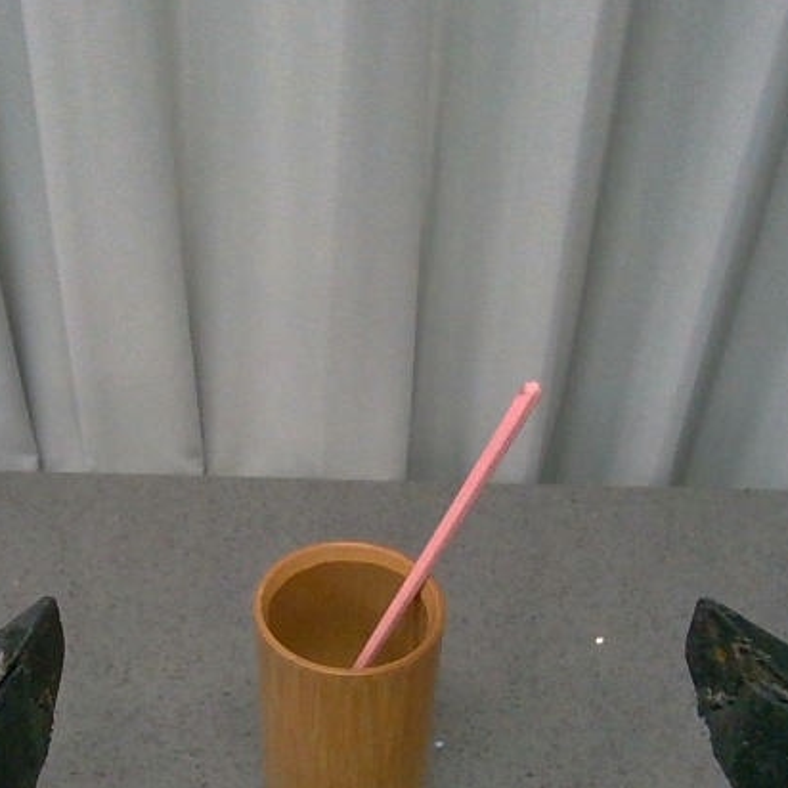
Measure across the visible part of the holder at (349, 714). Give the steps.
Real size ≈ 7.2 cm
Opposite edges: (262, 702), (433, 702)
Apparent size = 433 − 262 = 171 px
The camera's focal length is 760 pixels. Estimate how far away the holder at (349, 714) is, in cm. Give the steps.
Depth = focal length × real size ÷ apparent size = 760 × 7.2 ÷ 171 = 32.0 cm
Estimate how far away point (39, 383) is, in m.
0.62
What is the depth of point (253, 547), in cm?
55.7
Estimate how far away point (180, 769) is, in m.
0.40
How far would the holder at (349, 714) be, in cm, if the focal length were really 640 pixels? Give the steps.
Depth = focal length × real size ÷ apparent size = 640 × 7.2 ÷ 171 = 26.9 cm
